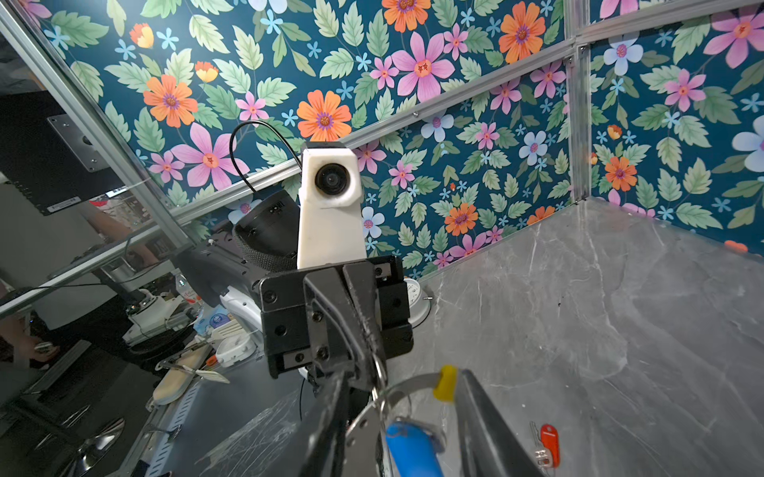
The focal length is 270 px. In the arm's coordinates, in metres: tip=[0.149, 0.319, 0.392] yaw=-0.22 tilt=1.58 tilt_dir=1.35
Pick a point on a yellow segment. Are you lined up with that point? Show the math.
Yellow segment: pixel (447, 382)
Spot straight below the gripper: below the picture
Gap right in the picture ≈ 0.017 m
Gap up in the picture ≈ -0.002 m
Picture right, in the arm's axes = (cos(yaw), sin(yaw)) = (cos(-0.22), sin(-0.22)) = (0.976, -0.218)
Picture up, in the arm's axes = (-sin(yaw), cos(yaw)) = (0.218, 0.976)
Move = gap right · picture right + gap up · picture up = 0.017 · (0.976, -0.218) + (-0.002) · (0.218, 0.976) = (0.016, -0.006) m
New position = tip + move = (0.149, 0.319) + (0.016, -0.006) = (0.165, 0.313) m
Length of the move = √(0.016² + (-0.006)²) = 0.017 m
Lined up (within 0.02 m)? 0.017 < 0.02, so yes
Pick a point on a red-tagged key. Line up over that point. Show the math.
Red-tagged key: pixel (547, 443)
Spot straight below the gripper: below the picture
Gap right in the picture ≈ 0.089 m
Gap up in the picture ≈ 0.143 m
Picture right, in the arm's axes = (cos(yaw), sin(yaw)) = (cos(-0.22), sin(-0.22)) = (0.976, -0.218)
Picture up, in the arm's axes = (-sin(yaw), cos(yaw)) = (0.218, 0.976)
Move = gap right · picture right + gap up · picture up = 0.089 · (0.976, -0.218) + 0.143 · (0.218, 0.976) = (0.118, 0.120) m
New position = tip + move = (0.149, 0.319) + (0.118, 0.120) = (0.267, 0.439) m
Length of the move = √(0.118² + 0.120²) = 0.168 m
Lined up already (within 0.02 m)? 0.168 ≥ 0.02, so no
